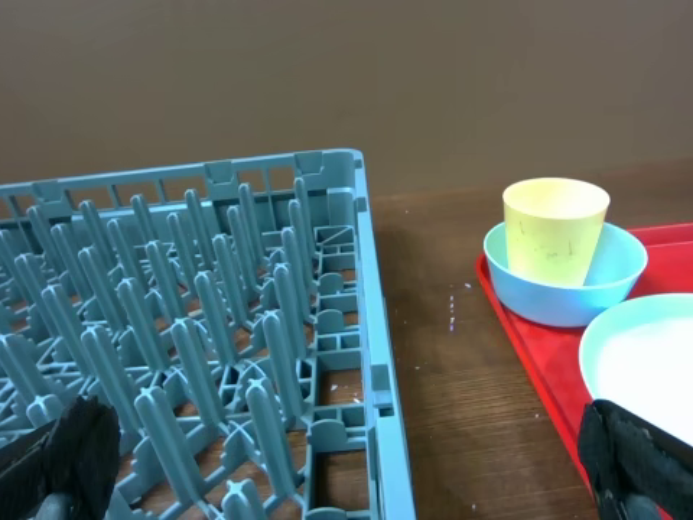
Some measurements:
Input: What's the depth to the point at (283,187)?
Output: ~50.2 centimetres.
Input: How far does the point at (400,276) lie from the point of view of this shot?
Output: ~44.9 centimetres.
Input: what depth is the point at (179,168) at
Output: ~48.7 centimetres.
Input: From this vantage point, how far off is the point at (654,158)?
Output: ~61.3 centimetres.
Input: Let me know the depth of the point at (3,421).
Output: ~31.7 centimetres.
